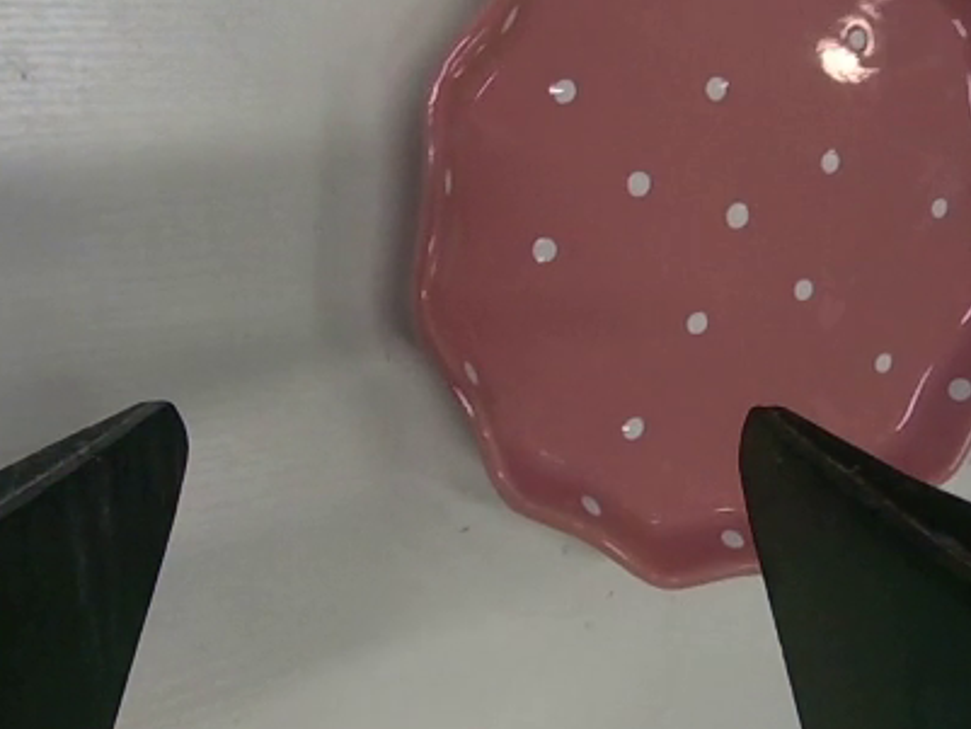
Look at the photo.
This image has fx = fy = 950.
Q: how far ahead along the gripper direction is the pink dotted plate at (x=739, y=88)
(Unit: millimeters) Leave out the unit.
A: 124
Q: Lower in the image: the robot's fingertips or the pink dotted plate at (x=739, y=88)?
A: the robot's fingertips
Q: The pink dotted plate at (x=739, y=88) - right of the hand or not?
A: yes
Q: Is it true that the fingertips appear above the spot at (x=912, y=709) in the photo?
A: yes
